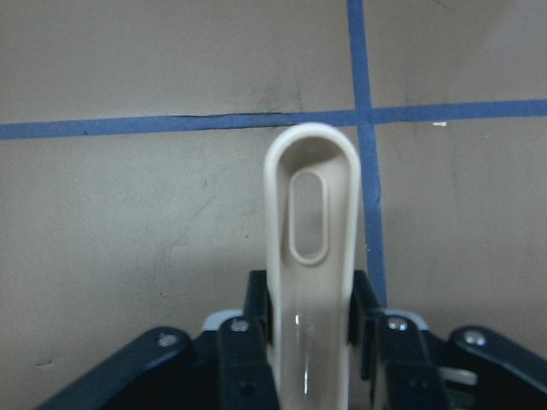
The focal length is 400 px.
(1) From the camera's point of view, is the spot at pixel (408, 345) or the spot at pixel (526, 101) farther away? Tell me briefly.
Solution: The spot at pixel (526, 101) is further.
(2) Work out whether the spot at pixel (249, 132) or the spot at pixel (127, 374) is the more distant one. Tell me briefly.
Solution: My answer is the spot at pixel (249, 132).
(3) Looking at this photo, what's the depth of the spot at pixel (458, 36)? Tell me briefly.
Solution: Close to 23.9 centimetres.
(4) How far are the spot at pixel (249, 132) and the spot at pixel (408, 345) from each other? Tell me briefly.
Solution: I get 16.8 centimetres.
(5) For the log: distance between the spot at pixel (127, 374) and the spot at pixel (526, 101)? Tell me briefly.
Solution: roughly 25.2 centimetres
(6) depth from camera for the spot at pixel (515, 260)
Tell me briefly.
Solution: That's 22.3 centimetres.
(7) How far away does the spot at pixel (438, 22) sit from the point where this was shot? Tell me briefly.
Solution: Its depth is about 24.0 centimetres.
